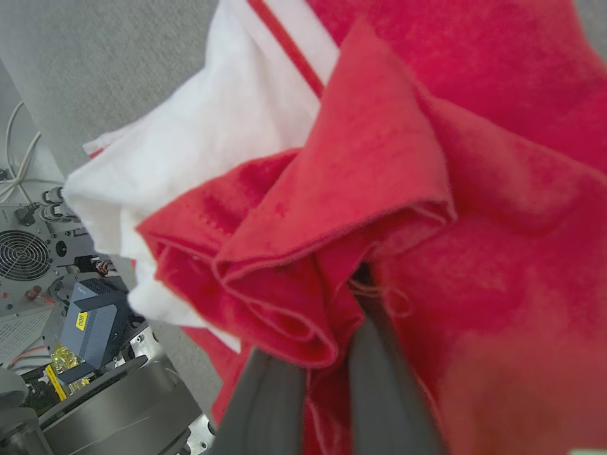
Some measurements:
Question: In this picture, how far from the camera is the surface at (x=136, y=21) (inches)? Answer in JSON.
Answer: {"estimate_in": 5.8}

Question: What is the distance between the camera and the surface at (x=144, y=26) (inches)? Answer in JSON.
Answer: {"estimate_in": 5.7}

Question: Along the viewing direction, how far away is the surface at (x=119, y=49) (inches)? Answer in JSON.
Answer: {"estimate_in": 6.1}

